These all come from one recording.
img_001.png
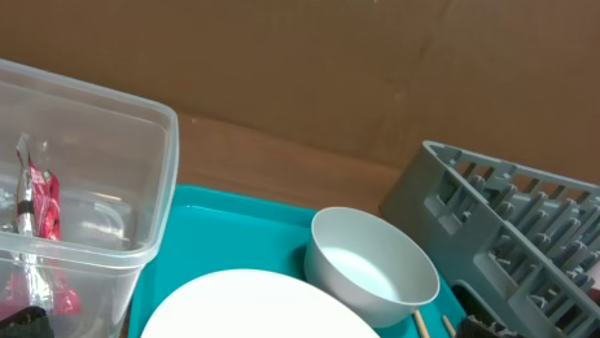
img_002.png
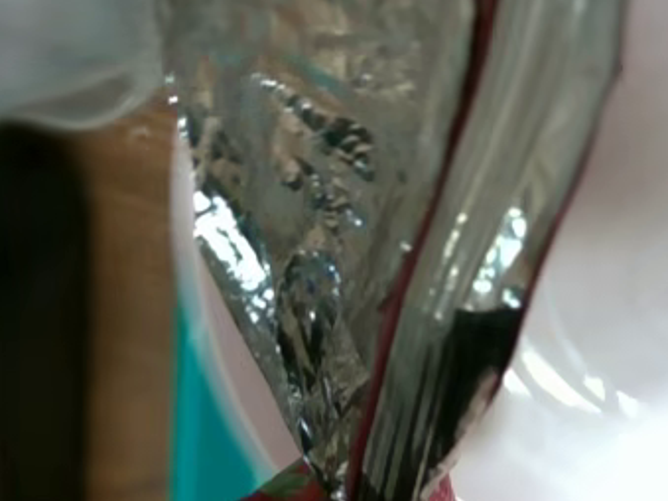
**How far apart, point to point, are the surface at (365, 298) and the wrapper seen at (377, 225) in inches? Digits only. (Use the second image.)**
0.4

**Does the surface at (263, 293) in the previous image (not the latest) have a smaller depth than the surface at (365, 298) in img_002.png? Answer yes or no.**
no

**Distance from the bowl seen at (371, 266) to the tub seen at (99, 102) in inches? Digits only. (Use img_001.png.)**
11.3

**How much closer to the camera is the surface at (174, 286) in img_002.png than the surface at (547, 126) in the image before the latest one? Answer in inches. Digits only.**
22.8

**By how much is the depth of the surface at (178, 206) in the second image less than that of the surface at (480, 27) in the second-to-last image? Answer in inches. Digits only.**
18.7

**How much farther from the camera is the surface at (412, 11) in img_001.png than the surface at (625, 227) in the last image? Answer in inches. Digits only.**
18.8

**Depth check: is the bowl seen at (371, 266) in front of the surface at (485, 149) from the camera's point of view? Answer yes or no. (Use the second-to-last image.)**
yes

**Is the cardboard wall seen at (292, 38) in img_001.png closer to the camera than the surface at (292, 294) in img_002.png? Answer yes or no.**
no

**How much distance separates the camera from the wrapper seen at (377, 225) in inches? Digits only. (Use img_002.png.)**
3.6

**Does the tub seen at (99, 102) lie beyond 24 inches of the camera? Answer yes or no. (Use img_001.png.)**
no

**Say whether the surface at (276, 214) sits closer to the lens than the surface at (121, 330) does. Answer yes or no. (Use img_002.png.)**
yes

